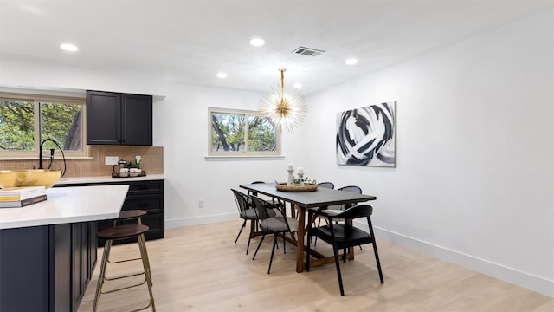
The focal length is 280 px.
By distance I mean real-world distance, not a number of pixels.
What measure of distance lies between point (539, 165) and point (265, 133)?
13.8 feet

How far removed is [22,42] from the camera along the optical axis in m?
3.08

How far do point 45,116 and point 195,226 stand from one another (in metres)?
2.78

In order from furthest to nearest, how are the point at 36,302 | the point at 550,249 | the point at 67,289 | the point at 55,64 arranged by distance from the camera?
the point at 55,64 > the point at 550,249 > the point at 67,289 > the point at 36,302

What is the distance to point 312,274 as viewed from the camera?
293 centimetres

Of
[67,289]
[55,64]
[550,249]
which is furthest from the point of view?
[55,64]

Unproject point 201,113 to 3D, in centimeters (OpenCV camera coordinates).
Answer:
(-137, -76, 505)

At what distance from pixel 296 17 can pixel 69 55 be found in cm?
292

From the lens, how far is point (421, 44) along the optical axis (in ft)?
10.5

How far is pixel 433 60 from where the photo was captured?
341 cm

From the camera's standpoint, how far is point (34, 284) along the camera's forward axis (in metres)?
1.51

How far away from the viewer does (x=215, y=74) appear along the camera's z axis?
4.36m

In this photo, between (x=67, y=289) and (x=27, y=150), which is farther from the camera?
(x=27, y=150)

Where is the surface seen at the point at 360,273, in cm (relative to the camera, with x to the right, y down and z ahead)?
(88, 124, 294)

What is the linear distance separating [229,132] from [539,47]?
4.39 m

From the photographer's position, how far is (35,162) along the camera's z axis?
4.00m

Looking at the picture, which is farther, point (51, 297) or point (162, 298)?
point (162, 298)

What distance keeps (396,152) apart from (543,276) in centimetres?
192

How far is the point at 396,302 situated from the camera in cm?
237

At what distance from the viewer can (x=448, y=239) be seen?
325 centimetres

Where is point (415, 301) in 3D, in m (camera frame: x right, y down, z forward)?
(1.19, 1.25, 2.39)

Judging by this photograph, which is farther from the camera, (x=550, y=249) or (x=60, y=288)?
(x=550, y=249)

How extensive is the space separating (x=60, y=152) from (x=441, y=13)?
17.0 ft
